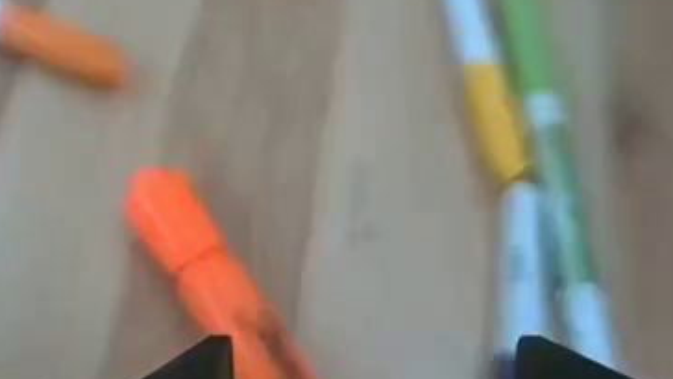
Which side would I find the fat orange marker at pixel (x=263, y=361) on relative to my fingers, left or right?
Left.

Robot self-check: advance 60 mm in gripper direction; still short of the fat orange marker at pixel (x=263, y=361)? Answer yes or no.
No.

